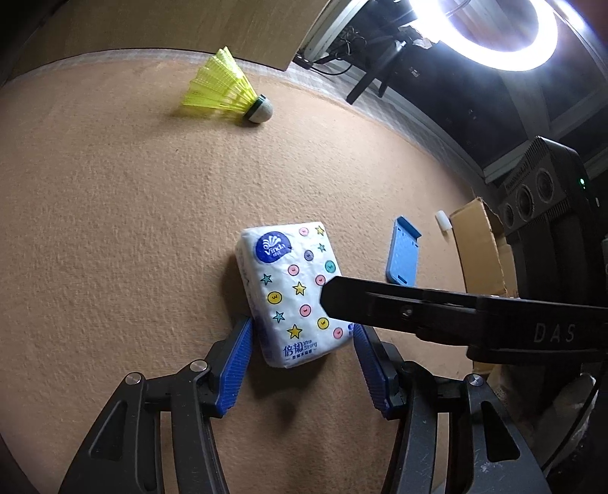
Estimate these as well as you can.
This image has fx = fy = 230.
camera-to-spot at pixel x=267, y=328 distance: 11.0 cm
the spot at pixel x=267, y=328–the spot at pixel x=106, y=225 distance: 11.4 cm
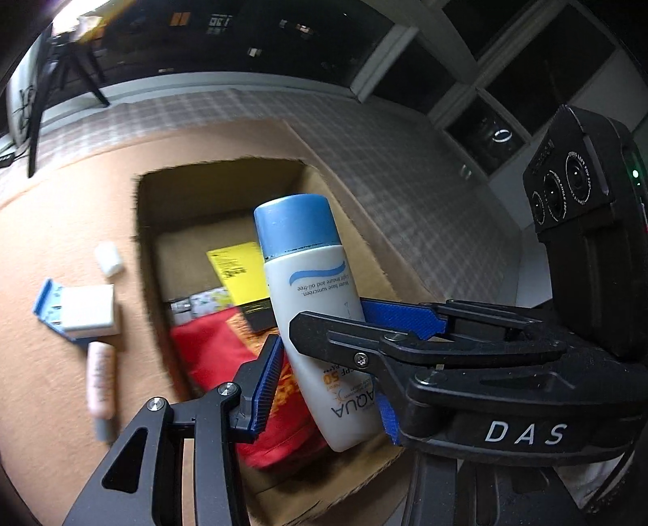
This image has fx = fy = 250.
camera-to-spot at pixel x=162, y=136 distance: 24.3 cm
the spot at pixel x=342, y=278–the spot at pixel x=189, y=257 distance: 14.3 cm
